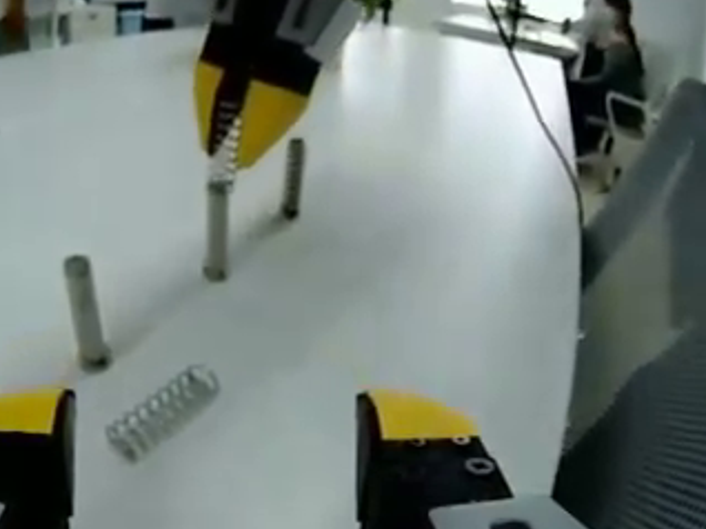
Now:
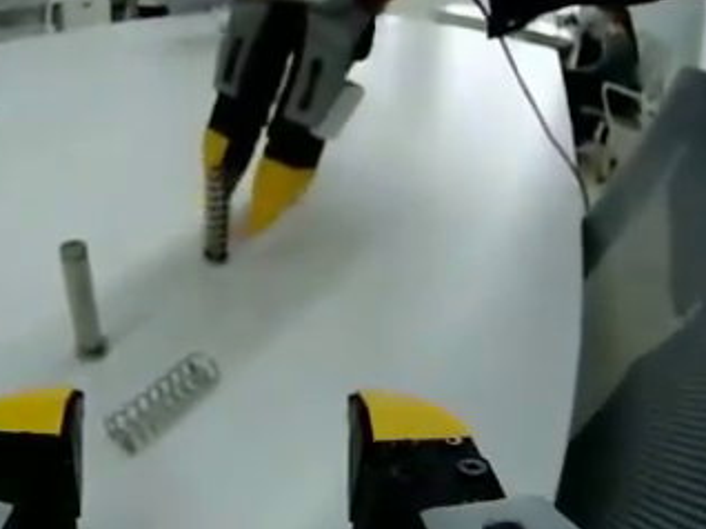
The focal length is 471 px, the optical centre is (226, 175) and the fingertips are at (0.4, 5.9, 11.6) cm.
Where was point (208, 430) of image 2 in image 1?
[211, 441]
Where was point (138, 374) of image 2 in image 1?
[140, 384]
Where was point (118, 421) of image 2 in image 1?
[119, 430]
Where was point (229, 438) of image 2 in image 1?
[229, 448]
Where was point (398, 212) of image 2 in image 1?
[401, 224]
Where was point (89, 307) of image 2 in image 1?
[92, 320]
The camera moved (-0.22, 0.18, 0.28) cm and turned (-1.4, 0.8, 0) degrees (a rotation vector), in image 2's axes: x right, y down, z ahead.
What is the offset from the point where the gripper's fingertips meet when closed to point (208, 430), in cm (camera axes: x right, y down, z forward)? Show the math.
In image 1: (211, 441)
Lens distortion: too large to triangulate
Depth by eye ~ 16.8 cm
Right of the camera ~ -0.7 cm
Down from the camera ~ 10.1 cm
Offset = (right, down, depth) - fingertips = (-0.7, 10.1, 16.8) - (0.4, 5.9, 11.6) = (-1.1, 4.2, 5.2) cm
Between the fingers? no
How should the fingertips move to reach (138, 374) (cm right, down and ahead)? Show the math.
In image 1: (140, 384)
Lens distortion: too large to triangulate
Depth by eye ~ 19.5 cm
Right of the camera ~ -3.9 cm
Down from the camera ~ 8.9 cm
Offset = (right, down, depth) - fingertips = (-3.9, 8.9, 19.5) - (0.4, 5.9, 11.6) = (-4.3, 3.0, 7.9) cm
Between the fingers? no
